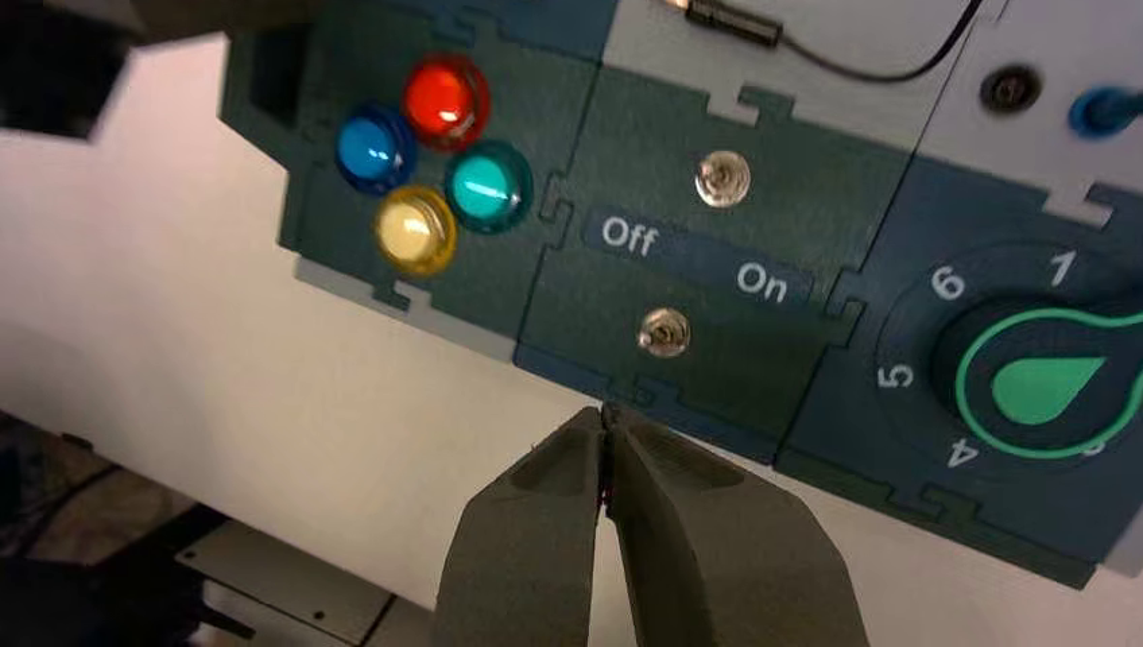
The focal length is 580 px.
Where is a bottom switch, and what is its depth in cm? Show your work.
Pixel: (663, 332)
Opposite edges: (640, 324), (689, 341)
Apparent size = sqrt((689 - 640)^2 + (341 - 324)^2) = 52 px
True size ≈ 1.7 cm
Depth = focal length * true size / apparent size = 580 * 1.7 / 52 = 19.0 cm
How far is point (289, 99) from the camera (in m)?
0.221
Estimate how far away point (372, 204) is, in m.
0.220
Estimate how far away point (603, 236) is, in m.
0.198
